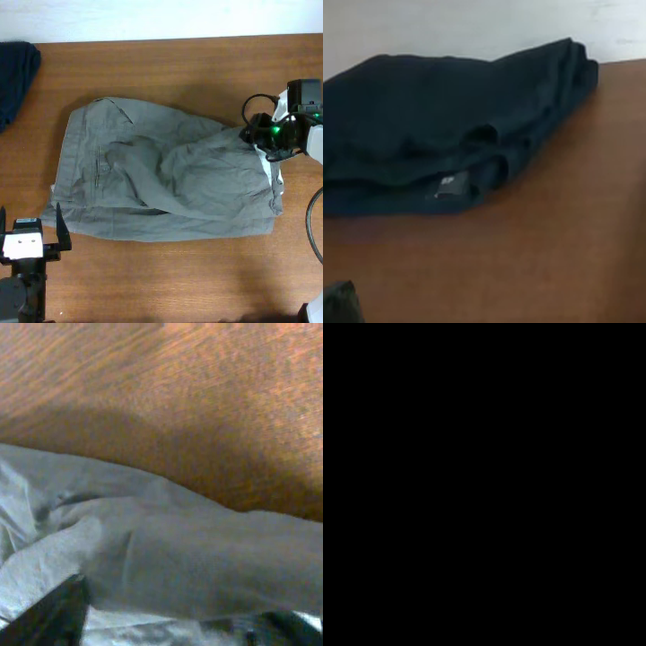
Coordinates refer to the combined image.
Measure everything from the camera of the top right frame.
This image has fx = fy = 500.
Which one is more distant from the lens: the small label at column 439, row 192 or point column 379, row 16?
Point column 379, row 16 is farther.
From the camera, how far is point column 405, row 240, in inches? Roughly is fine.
About 17 in.
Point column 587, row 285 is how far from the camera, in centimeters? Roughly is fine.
Around 32 cm.
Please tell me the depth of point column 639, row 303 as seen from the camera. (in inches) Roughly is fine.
About 12 in from the camera.
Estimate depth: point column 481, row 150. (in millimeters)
About 426 mm from the camera.
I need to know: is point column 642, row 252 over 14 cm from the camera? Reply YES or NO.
YES
